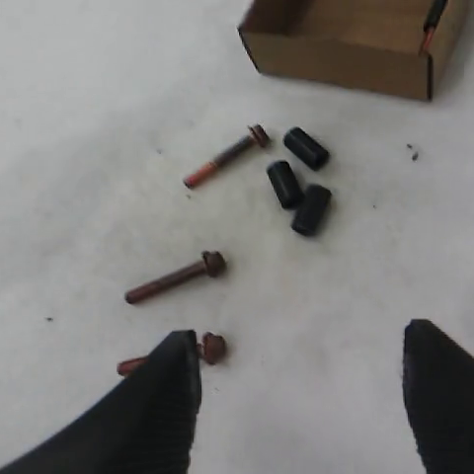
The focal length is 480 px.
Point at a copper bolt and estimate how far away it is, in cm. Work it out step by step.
Position in the image: (258, 137)
Edges: (185, 178), (265, 132)
Size in the image = √((265 − 185)² + (178 − 132)²) = 92 px
Actual size ≈ 7.3 cm
Distance = focal length × actual size / size in the image = 480 × 7.3 / 92 = 38.1 cm
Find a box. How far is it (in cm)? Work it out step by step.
Position in the image: (348, 43)
Edges: (246, 50), (452, 50)
Size in the image = 452 − 246 = 206 px
Actual size ≈ 15.5 cm
Distance = focal length × actual size / size in the image = 480 × 15.5 / 206 = 36.1 cm
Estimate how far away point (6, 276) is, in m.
0.381
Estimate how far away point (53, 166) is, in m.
0.421
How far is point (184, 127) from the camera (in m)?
0.402
